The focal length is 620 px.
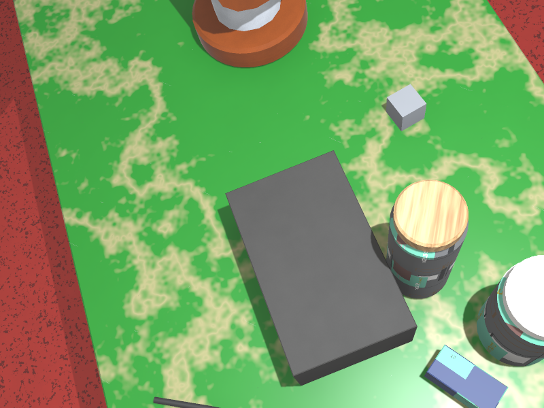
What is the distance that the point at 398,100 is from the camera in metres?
0.66

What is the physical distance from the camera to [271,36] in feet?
2.32

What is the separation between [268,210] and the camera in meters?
0.58

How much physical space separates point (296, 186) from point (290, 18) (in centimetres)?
23.3

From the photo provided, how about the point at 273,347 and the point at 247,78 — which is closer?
the point at 273,347

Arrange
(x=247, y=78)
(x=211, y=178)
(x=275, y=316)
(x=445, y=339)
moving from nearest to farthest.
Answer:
(x=275, y=316)
(x=445, y=339)
(x=211, y=178)
(x=247, y=78)

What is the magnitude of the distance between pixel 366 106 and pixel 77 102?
0.35m

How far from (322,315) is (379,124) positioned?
246 mm

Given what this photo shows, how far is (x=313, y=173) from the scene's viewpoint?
593 millimetres

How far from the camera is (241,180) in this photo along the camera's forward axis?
2.229ft

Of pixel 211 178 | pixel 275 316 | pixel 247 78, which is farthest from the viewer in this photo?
pixel 247 78

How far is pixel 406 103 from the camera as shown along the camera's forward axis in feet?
2.14

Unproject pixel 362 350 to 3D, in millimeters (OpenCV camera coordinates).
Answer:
(78, 127, 533)

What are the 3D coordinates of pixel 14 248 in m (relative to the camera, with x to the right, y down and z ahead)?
(-0.661, 0.114, 1.585)

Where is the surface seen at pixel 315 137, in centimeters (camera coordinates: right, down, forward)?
(4.9, -7.5, 68.7)

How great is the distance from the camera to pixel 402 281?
56.1 cm

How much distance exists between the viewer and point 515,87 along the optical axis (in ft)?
2.22

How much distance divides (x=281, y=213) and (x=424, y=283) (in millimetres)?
145

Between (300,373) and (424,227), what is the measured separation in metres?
0.17

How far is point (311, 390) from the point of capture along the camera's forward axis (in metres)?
0.58

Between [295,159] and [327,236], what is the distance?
141 millimetres

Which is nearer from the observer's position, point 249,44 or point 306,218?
point 306,218

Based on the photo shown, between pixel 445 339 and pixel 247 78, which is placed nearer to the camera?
pixel 445 339
